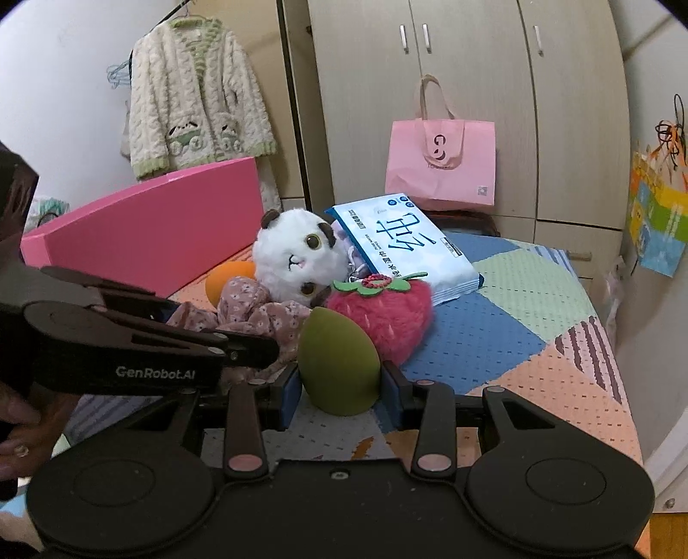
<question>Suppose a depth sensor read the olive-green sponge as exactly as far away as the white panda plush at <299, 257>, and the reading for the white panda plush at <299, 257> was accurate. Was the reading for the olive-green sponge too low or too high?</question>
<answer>Too high</answer>
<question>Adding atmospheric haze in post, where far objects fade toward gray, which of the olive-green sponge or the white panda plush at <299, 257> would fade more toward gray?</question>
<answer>The white panda plush</answer>
